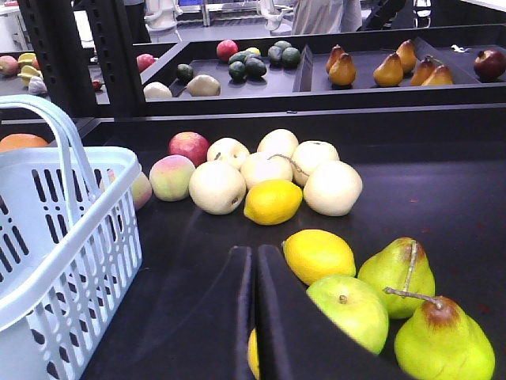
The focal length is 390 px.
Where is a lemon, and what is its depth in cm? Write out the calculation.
Pixel: (273, 199)
Endpoints: (245, 202), (300, 202)
Apparent size = 300 - 245 = 55 px
Physical size ≈ 8.1 cm
Distance from the camera = focal length * physical size / apparent size = 390 * 8.1 / 55 = 57.4 cm
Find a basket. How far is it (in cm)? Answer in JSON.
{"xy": [71, 247], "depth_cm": 32.2}
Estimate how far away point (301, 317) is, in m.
0.079
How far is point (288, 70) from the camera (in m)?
1.346
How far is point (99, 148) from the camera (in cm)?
48.1
